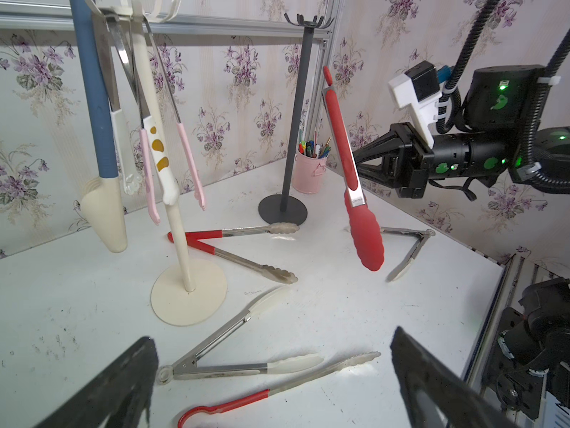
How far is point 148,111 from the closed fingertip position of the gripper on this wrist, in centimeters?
23.8

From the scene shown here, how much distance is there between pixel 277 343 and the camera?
41.2 cm

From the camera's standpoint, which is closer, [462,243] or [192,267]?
[192,267]

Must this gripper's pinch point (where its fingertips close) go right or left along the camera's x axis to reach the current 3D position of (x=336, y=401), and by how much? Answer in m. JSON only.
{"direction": "right", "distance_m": 0.079}

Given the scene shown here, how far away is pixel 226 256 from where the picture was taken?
0.528 meters

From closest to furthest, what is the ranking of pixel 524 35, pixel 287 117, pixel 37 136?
pixel 37 136
pixel 524 35
pixel 287 117

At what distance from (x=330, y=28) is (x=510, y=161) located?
28.13 inches

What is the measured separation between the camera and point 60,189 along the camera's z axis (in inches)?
19.35

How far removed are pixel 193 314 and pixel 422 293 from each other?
0.473m

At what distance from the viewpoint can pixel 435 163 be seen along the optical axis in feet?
1.033

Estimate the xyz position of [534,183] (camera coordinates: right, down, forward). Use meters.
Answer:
(0.299, -0.034, 0.299)

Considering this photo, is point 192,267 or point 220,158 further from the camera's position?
point 220,158

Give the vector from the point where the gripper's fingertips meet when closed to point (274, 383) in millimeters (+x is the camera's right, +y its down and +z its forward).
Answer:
(-14, 192, 272)

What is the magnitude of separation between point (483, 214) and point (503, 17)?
442mm

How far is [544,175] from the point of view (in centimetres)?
28.9

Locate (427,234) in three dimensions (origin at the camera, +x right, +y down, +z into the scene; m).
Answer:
(0.385, 0.053, 0.668)

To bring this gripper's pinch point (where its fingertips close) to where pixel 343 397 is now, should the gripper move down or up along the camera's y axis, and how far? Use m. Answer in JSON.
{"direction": "down", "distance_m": 0.209}

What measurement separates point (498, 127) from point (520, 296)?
1.555 feet

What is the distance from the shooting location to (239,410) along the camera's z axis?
1.105ft

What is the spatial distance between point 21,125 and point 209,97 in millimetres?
386

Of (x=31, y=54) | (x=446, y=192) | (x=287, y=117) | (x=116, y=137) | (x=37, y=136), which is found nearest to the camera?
(x=116, y=137)

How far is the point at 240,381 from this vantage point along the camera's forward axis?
0.362 meters

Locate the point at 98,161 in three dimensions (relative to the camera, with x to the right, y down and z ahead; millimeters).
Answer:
(-195, -51, 241)

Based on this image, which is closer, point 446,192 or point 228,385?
point 228,385

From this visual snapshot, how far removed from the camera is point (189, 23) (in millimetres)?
507

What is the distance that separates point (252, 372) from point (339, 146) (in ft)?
1.097

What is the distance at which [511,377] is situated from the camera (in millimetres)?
414
